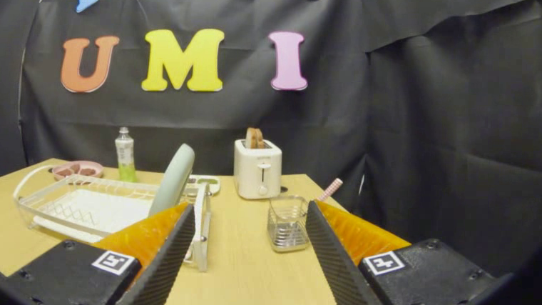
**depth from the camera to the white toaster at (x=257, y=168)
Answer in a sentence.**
Measured from the camera, the white toaster at (x=257, y=168) is 65.7 cm away.

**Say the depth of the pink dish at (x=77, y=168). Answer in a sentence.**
Measured from the camera, the pink dish at (x=77, y=168) is 63.6 cm away.

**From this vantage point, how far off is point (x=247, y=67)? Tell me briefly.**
The camera is separated from point (x=247, y=67) by 91.5 cm.

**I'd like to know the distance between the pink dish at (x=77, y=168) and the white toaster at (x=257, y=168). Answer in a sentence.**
The segment joining the pink dish at (x=77, y=168) and the white toaster at (x=257, y=168) has a length of 68.5 cm.

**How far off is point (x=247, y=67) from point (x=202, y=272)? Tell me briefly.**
distance from point (x=202, y=272) to point (x=247, y=67) is roughly 87.8 cm

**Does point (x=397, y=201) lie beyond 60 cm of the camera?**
Yes.

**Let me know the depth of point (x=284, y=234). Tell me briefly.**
The camera is separated from point (x=284, y=234) by 40.8 cm.

